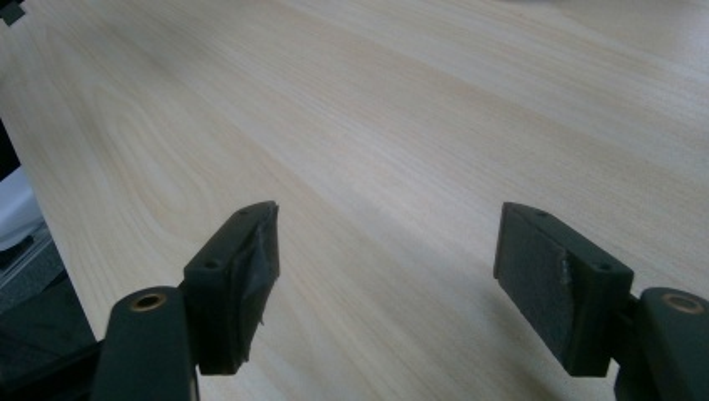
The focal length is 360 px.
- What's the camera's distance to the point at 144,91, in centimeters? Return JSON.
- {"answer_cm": 23}
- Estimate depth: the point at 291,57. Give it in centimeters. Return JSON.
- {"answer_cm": 20}
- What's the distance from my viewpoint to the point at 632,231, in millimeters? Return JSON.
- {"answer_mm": 118}
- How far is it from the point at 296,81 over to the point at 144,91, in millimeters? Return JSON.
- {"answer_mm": 110}
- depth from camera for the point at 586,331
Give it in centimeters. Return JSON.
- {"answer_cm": 7}
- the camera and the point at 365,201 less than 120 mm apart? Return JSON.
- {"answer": false}
